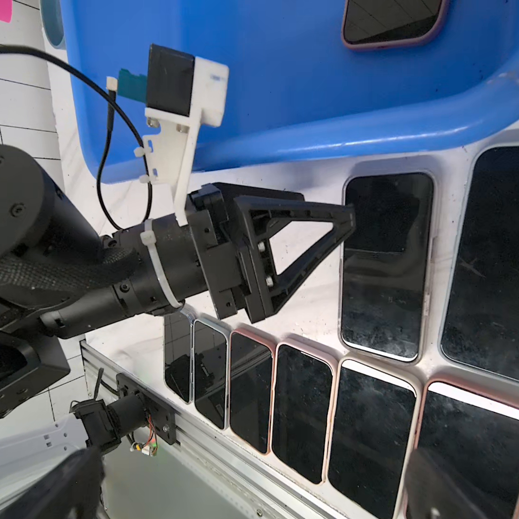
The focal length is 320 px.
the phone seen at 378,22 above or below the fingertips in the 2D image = above
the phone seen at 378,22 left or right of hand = right
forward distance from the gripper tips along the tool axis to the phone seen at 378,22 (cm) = 23.4
